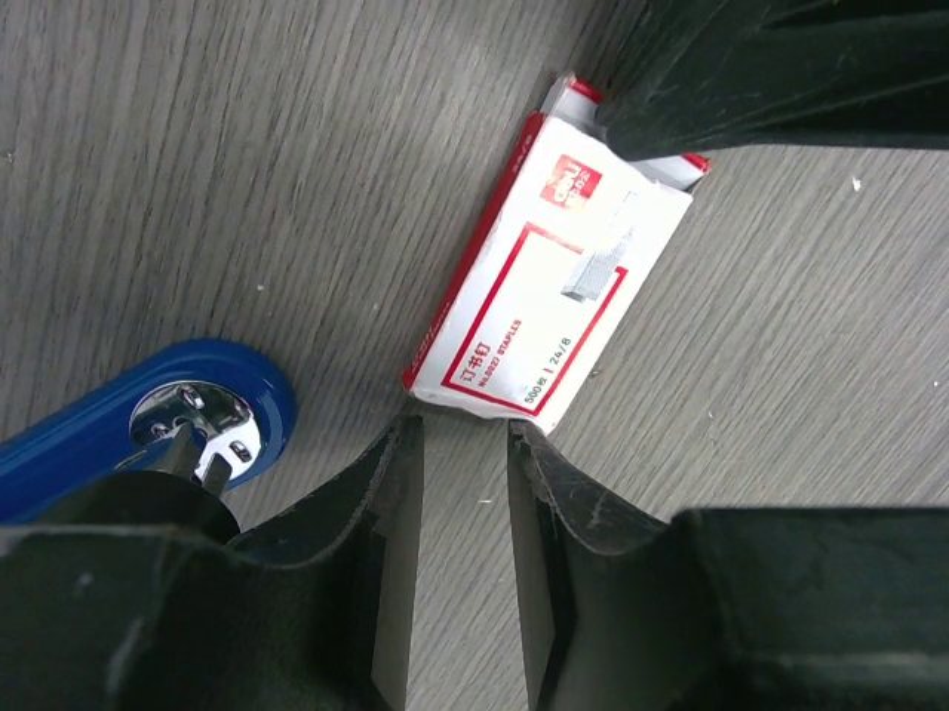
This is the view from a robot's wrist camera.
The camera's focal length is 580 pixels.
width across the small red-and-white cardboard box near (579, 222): 3.9 centimeters
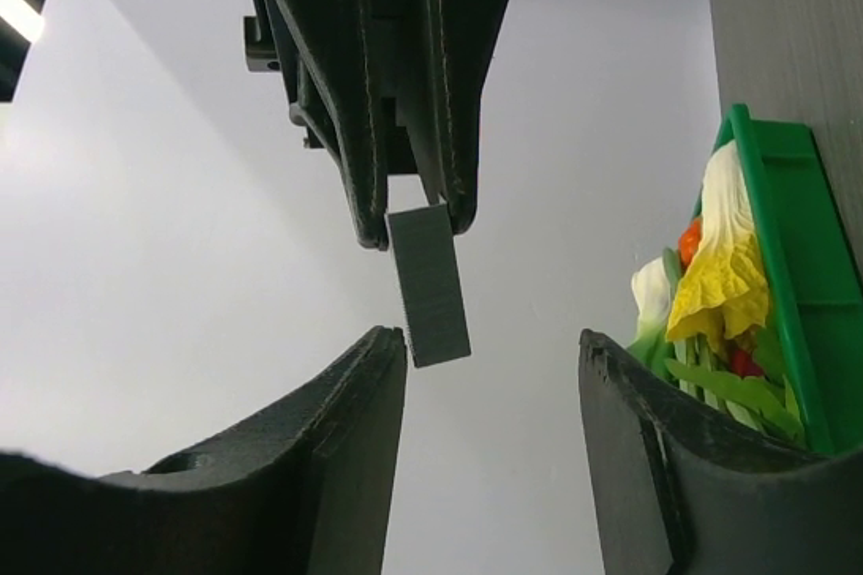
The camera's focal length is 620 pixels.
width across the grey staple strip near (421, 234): 1.2 centimeters
